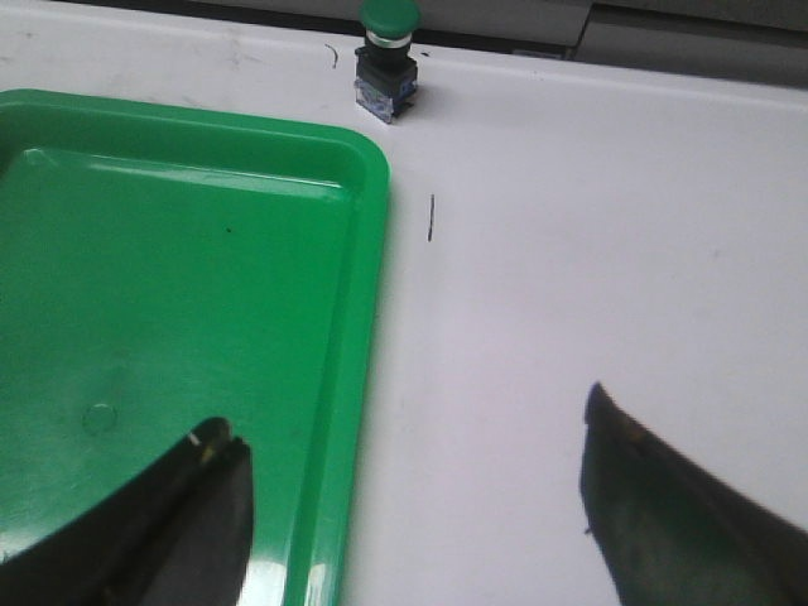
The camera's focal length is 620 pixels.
The side-to-side move that centers the gripper on the green button is 1.1 centimeters to the left.
The side-to-side move that centers the gripper on the green tray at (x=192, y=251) is 12.9 centimeters to the left.
In camera coordinates, the green tray has a depth of 37.2 centimeters.
